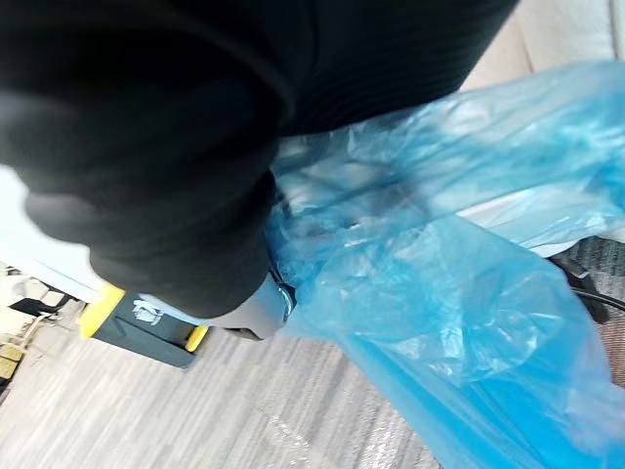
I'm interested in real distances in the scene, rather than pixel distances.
Between the spot at pixel (413, 447) and the spot at pixel (72, 127), what's the distance? -> 70.9 centimeters
Could you check which is nearer to the camera, the spot at pixel (595, 73) or the spot at pixel (186, 374)? -> the spot at pixel (595, 73)
Checking: how far is the spot at pixel (413, 447) from my camera right now? -> 56.9 centimeters
What distance separates the spot at pixel (561, 170) from the camera? -> 12.2 centimeters
does the spot at pixel (615, 325) sit closer to the lens than the spot at pixel (585, 113) does
(yes/no) -> no
Camera distance of the spot at pixel (72, 127)? -> 4.4 centimeters
Give the 3D distance separating the spot at pixel (186, 374) and the spot at pixel (585, 113). -> 136.9 centimeters
